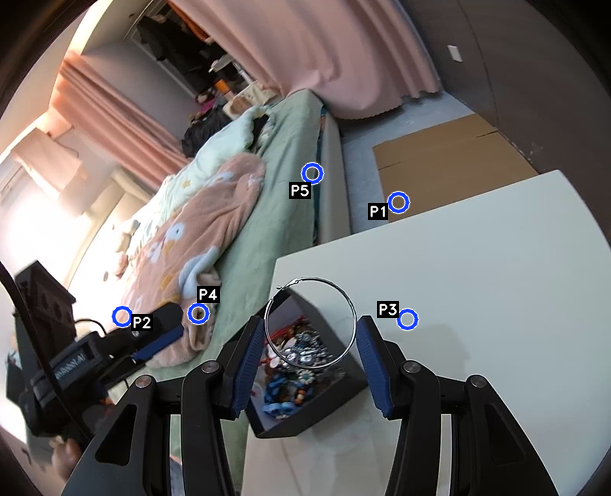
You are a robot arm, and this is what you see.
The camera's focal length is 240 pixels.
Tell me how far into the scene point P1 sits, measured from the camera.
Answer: 88.4 cm.
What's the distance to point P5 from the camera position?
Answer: 66.7 cm.
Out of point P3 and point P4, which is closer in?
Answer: Point P3.
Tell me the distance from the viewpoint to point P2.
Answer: 72.9 cm.
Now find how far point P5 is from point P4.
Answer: 50.5 cm.
